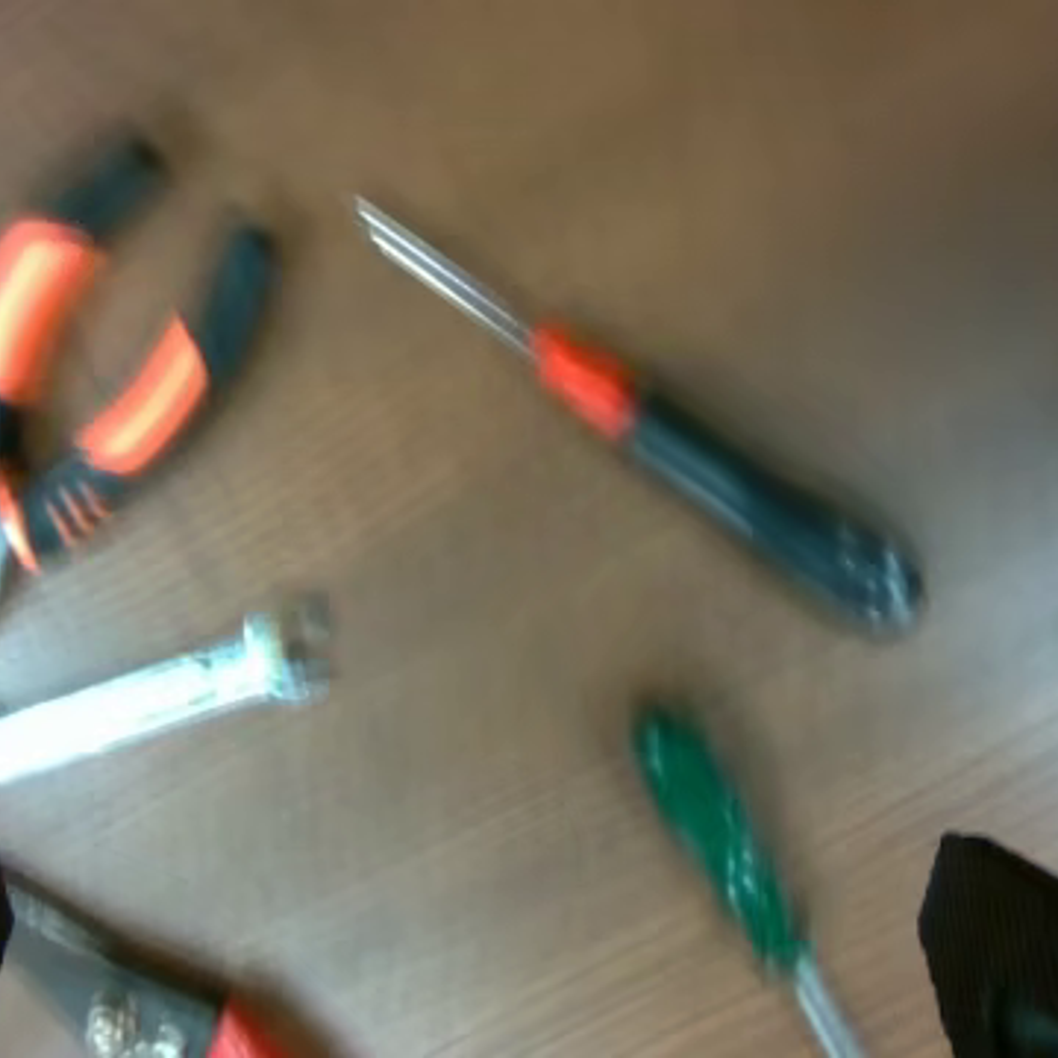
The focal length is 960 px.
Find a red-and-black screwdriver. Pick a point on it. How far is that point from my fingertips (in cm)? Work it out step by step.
Where the fingertips would meet: pixel (459, 875), depth ≈ 9.5 cm
Red-and-black screwdriver: pixel (812, 542), depth ≈ 20.8 cm
Forward = object depth - fingertip depth = 20.8 - 9.5 = 11.3 cm
Right of the fingertips ≈ 7.7 cm
Down from the fingertips ≈ -3.1 cm
Straight-line distance = √(forward² + right² + down²) = √(11.3² + 7.7² + (-3.1)²) = 14.0 cm
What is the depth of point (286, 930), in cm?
23.9
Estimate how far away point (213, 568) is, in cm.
22.5
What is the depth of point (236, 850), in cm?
23.6
